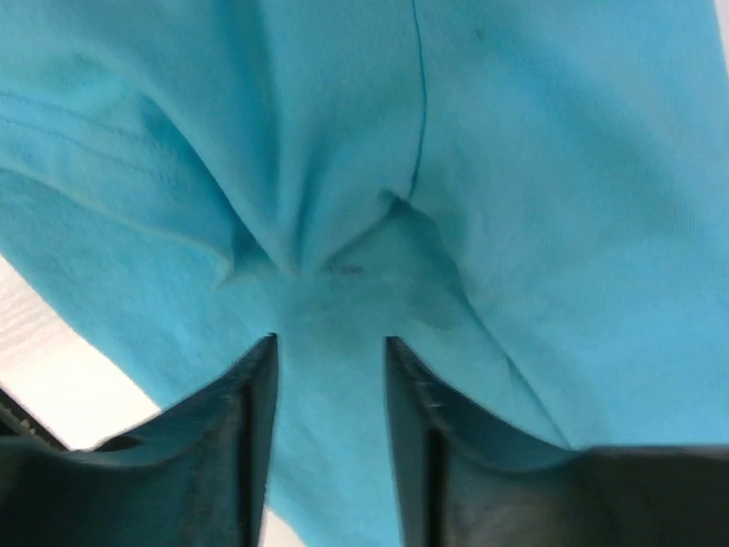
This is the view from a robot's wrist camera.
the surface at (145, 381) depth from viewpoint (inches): 7
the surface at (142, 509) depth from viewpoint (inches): 2
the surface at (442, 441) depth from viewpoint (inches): 3
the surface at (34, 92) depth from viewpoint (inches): 5
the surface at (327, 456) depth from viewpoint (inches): 7
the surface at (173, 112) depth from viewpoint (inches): 5
